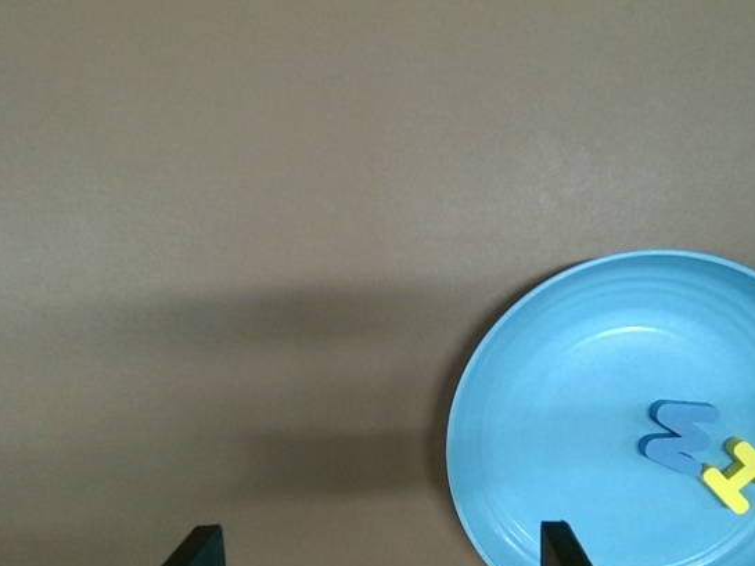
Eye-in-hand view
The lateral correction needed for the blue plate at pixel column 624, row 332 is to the right.
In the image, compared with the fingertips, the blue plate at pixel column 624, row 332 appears higher.
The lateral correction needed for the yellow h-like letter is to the right.
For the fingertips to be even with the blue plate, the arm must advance 0.112 m.
